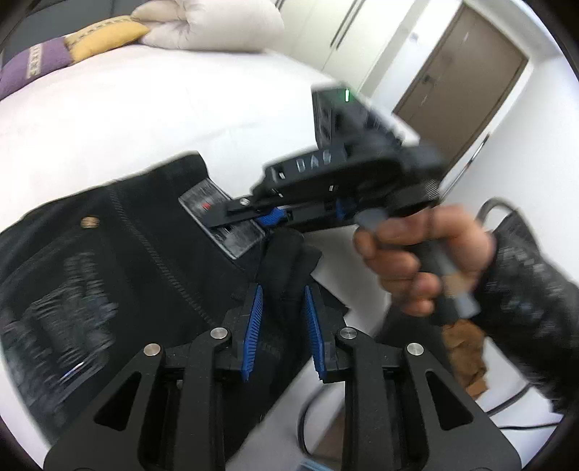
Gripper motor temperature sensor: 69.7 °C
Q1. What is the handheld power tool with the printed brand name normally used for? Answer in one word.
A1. Drilling

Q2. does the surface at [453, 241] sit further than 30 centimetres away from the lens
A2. Nope

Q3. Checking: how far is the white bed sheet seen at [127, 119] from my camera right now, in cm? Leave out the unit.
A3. 30.4

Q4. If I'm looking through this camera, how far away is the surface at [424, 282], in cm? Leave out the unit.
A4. 13.3

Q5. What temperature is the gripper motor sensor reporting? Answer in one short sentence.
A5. The gripper motor sensor reports 69.7 °C.

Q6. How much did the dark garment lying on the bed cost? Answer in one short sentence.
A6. The photo doesn't show what the garment cost, so I can't tell.

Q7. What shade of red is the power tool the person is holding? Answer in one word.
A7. Black

